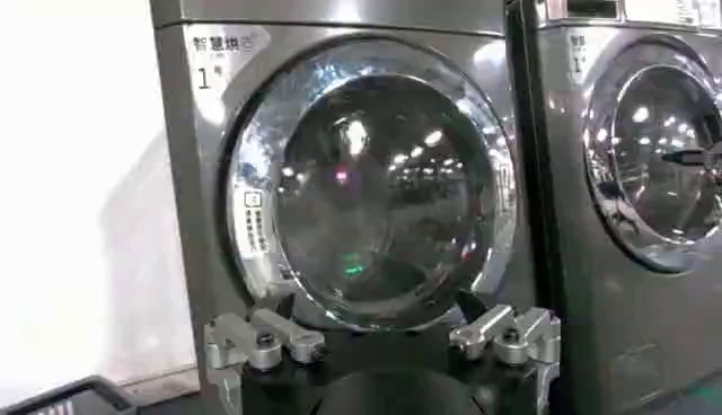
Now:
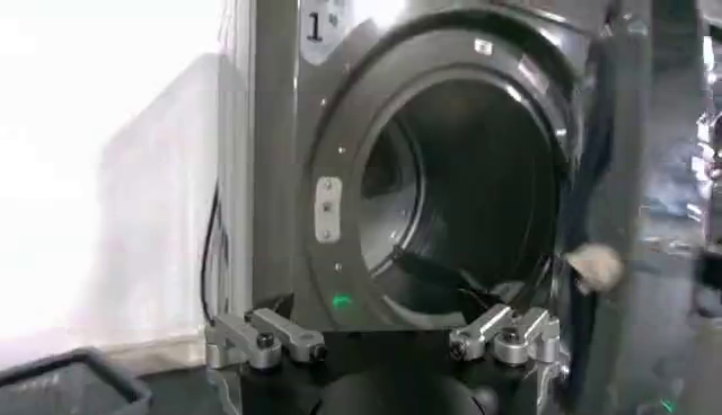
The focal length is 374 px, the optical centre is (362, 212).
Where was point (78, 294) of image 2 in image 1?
[97, 335]
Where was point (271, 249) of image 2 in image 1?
[198, 262]
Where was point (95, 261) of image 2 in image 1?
[108, 303]
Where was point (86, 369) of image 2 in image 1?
[95, 395]
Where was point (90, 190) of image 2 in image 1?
[97, 242]
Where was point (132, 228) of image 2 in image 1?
[137, 271]
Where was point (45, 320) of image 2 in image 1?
[72, 361]
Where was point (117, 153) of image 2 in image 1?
[116, 208]
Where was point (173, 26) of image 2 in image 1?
[149, 92]
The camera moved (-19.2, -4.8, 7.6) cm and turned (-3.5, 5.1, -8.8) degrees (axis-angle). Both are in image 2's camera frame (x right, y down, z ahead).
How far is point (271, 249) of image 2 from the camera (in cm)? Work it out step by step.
Same point in image 1: (198, 262)
Lens distortion: small
Without the rotation = (198, 262) rotated by (3.5, -5.1, 8.8) degrees = (153, 211)
Disparity in x = 153 - 271 = -118 px
Pixels from centre = 153 - 362 = -209 px
Depth = (focal length × move right - pixels from centre × move ahead) / disparity = (374 × (-19.2) - (-209) × 7.6) / (-118) = (-7180.8 - (-1588.4)) / (-118) = -5592.4 / (-118) = 47.4 cm
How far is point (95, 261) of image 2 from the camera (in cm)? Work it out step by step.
Same point in image 1: (108, 303)
Lens distortion: small
Without the rotation = (108, 303) rotated by (3.5, -5.1, 8.8) degrees = (49, 240)
Disparity in x = 49 - 95 = -46 px
Pixels from centre = 49 - 362 = -313 px
Depth = (focal length × move right - pixels from centre × move ahead) / disparity = (374 × (-19.2) - (-313) × 7.6) / (-46) = (-7180.8 - (-2378.8)) / (-46) = -4802 / (-46) = 104.4 cm
